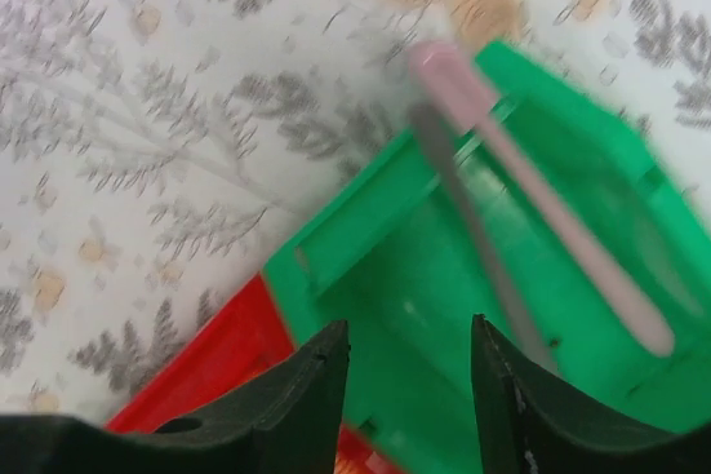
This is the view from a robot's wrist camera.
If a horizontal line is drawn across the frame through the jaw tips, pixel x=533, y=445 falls below it.
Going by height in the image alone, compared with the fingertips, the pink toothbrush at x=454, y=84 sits higher.
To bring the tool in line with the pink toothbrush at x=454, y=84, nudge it right.
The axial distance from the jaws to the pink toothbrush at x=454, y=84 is 5.8 cm.
